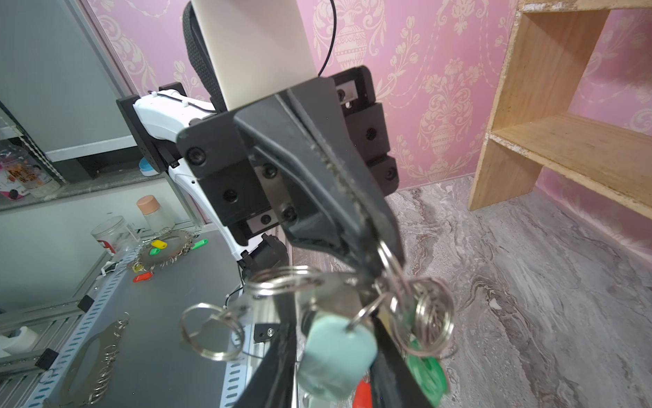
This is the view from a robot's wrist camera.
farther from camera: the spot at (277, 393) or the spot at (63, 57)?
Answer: spot at (63, 57)
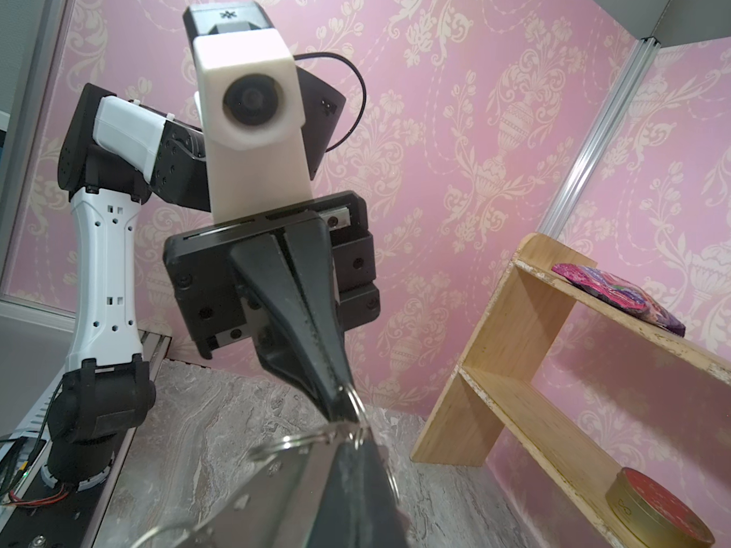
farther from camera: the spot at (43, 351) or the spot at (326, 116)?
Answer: spot at (43, 351)
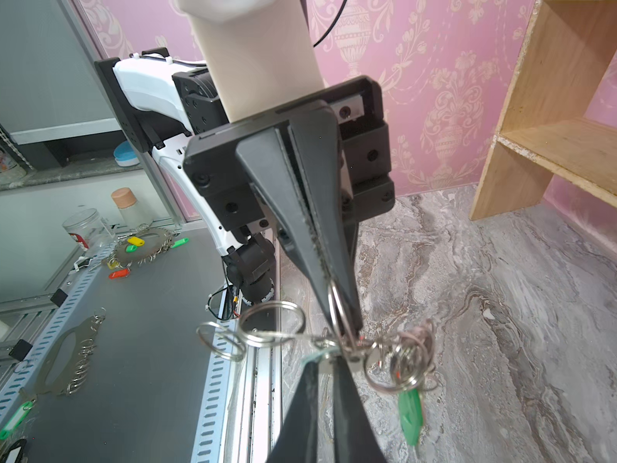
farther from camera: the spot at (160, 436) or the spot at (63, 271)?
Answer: spot at (63, 271)
